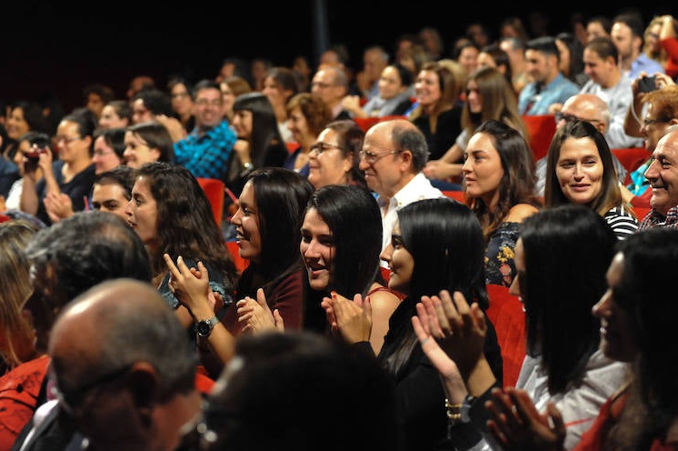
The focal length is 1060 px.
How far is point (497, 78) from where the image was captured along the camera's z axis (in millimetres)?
5595

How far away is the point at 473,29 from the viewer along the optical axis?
1068 centimetres

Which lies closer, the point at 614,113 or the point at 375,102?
the point at 614,113

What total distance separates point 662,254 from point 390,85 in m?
6.53

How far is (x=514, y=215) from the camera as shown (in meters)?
3.82

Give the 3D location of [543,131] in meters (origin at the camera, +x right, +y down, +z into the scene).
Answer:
(1.07, -0.49, 5.56)

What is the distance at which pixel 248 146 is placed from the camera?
6.29 metres

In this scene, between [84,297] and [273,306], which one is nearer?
[84,297]

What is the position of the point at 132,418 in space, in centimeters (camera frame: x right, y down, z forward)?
(-28, 26, 143)

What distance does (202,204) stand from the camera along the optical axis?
354cm

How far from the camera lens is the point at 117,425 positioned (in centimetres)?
143

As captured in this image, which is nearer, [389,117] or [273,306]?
[273,306]

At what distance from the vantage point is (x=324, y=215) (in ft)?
9.50

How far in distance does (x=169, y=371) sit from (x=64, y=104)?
36.2 feet

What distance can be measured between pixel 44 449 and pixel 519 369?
4.04ft

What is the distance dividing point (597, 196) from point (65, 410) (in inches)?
93.9

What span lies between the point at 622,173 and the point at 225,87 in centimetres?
387

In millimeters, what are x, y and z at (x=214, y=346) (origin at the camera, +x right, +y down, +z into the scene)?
(-330, 323, 2814)

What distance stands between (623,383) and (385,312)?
3.21 feet

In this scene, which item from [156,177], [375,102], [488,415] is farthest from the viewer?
[375,102]

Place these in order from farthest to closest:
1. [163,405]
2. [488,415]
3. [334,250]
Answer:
[334,250] > [488,415] > [163,405]

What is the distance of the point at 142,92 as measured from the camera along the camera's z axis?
7349 mm

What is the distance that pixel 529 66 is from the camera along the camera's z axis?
23.3ft
